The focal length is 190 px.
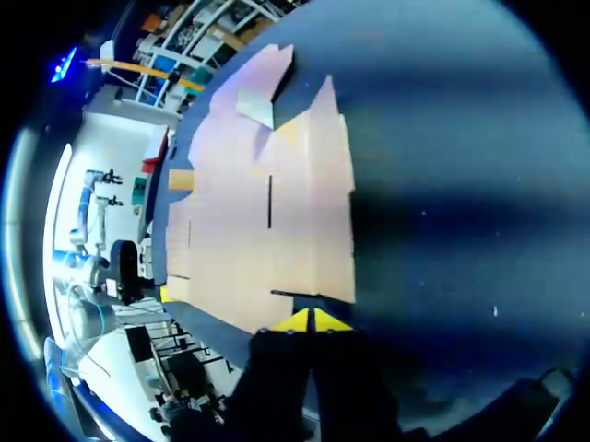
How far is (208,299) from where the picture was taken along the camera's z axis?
208 mm

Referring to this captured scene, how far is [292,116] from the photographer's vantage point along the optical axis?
14.7cm

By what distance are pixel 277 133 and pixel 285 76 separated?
0.300 feet

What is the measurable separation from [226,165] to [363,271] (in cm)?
19.6

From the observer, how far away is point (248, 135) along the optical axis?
0.608ft

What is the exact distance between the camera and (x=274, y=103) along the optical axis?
16.6 cm

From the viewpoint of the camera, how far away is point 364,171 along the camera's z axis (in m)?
0.106

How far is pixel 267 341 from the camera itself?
73 mm

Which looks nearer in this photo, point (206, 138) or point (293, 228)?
point (293, 228)

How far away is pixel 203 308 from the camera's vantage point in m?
0.219

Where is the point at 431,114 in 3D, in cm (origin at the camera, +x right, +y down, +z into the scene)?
(7.3, -7.3, 8.0)

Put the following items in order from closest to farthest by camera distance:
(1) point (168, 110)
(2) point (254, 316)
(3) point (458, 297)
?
(3) point (458, 297) < (2) point (254, 316) < (1) point (168, 110)

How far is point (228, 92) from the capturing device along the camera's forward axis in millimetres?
260

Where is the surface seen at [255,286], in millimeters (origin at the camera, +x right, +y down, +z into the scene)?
(-44, 42, 152)

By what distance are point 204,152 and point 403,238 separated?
0.317m

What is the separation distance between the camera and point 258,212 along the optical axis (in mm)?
158

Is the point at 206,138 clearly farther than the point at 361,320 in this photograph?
Yes

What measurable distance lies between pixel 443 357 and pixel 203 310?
269 mm

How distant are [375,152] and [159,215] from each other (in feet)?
2.190

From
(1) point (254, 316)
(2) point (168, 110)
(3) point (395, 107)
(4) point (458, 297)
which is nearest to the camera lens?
(4) point (458, 297)

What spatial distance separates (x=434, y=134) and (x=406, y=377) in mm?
139

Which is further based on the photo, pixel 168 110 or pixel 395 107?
pixel 168 110

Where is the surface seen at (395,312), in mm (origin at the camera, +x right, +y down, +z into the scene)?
(46, 40, 90)
